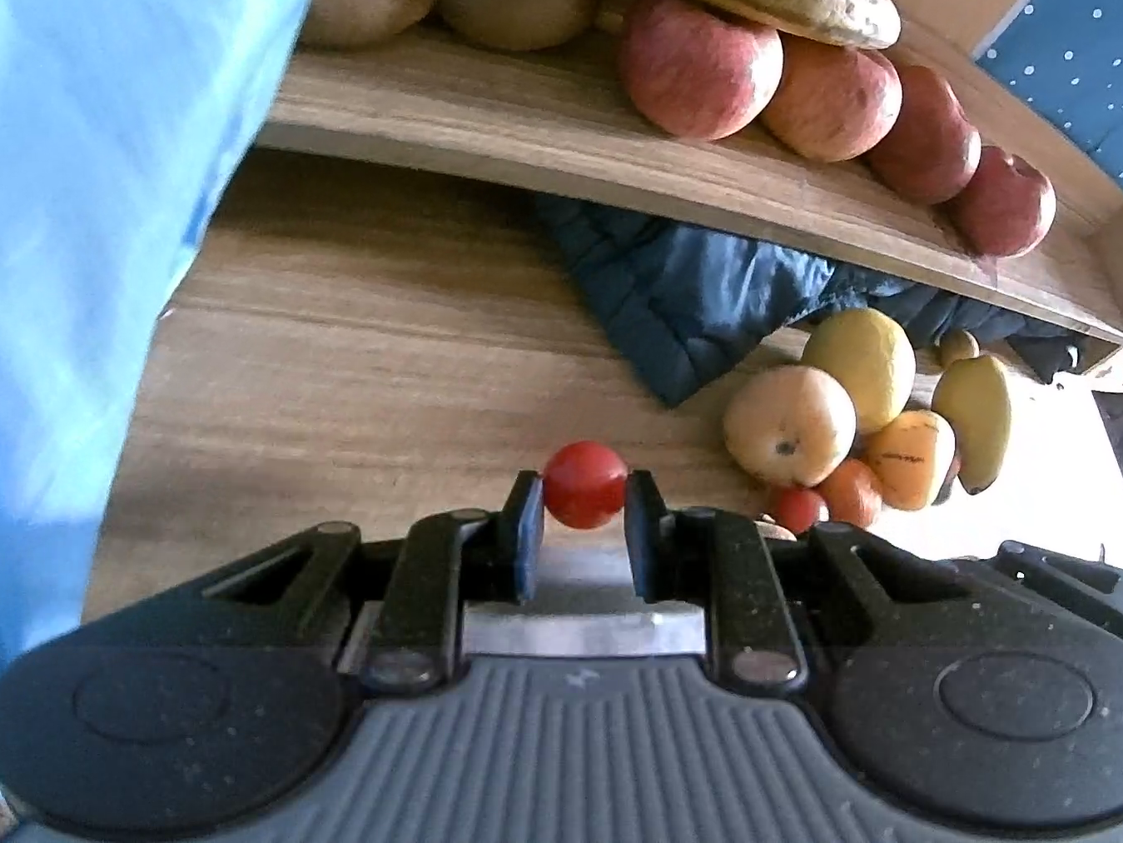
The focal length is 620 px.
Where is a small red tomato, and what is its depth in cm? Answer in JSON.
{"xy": [584, 483], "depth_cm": 12.8}
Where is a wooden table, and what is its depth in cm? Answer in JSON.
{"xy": [379, 376], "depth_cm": 20.7}
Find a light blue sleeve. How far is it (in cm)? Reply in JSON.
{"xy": [79, 135], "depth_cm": 9.3}
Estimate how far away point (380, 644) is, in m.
0.06
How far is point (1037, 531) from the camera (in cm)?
30.5
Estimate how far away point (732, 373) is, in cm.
26.9
